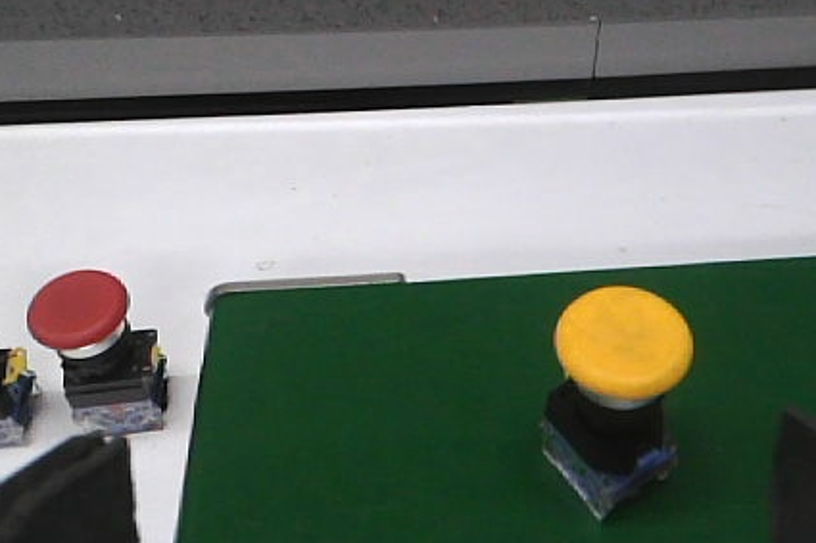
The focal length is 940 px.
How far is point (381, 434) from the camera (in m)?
0.333
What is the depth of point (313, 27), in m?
0.508
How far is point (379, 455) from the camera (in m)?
0.328
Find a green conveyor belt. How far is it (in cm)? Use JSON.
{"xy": [379, 517], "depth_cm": 31.3}
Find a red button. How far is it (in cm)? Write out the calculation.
Position in the image: (75, 311)
Edge pixels: (29, 309), (125, 309)
Span in the image = 125 - 29 = 96 px
Physical span: about 3.7 cm
Distance = focal length * physical span / span in the image = 940 * 3.7 / 96 = 36.2 cm
